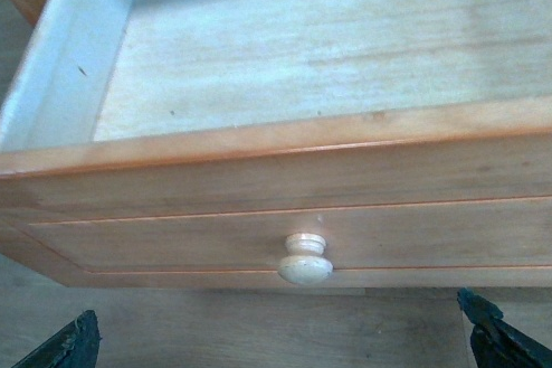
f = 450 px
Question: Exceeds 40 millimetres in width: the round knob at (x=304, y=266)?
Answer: no

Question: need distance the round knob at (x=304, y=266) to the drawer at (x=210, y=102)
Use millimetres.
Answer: around 171 millimetres

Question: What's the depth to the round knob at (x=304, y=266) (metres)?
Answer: around 0.189 metres

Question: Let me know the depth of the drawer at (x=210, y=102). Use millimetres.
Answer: around 316 millimetres

